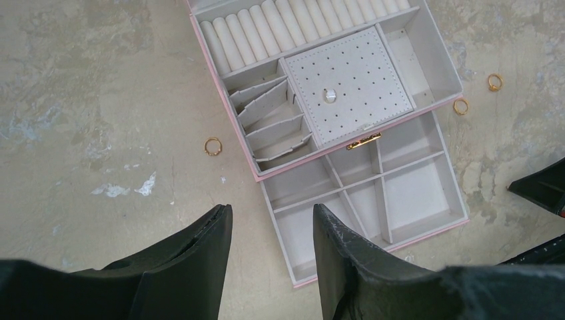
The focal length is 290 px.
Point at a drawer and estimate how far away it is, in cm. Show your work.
Position in the image: (383, 183)
Edge pixels: (276, 233), (451, 165)
Size in the image = sqrt((451 - 276)**2 + (233 - 165)**2) = 188 px
Real size ~ 22.1 cm
Depth = focal length * real size / size in the image = 290 * 22.1 / 188 = 34.1 cm
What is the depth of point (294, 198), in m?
0.336
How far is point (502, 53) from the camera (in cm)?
38.7
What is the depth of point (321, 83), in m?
0.282
